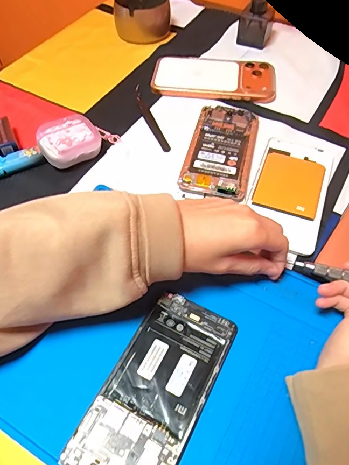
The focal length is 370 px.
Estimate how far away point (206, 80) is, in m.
0.50
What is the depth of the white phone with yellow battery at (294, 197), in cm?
39.3
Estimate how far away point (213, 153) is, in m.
0.41
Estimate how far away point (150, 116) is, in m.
0.46
